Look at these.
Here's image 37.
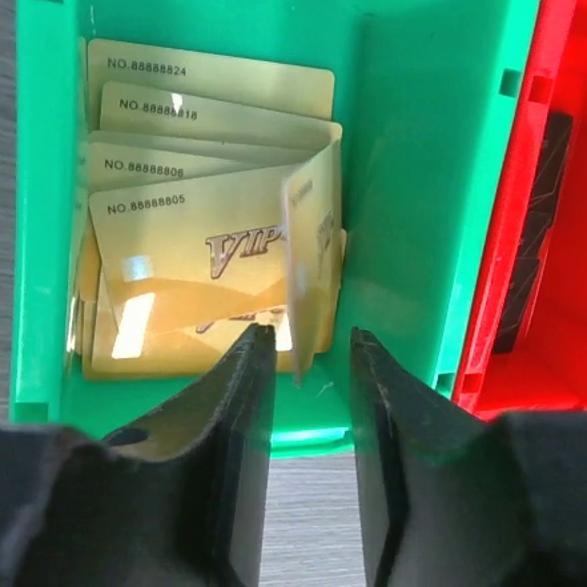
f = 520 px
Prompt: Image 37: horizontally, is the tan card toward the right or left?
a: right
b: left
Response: b: left

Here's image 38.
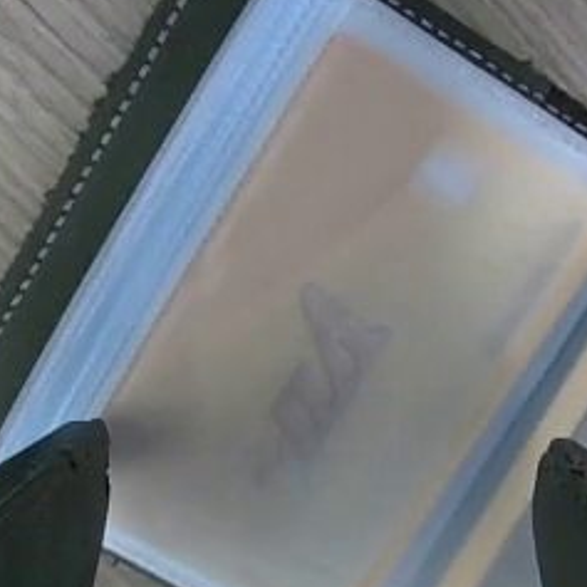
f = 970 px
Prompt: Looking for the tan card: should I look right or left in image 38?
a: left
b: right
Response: b: right

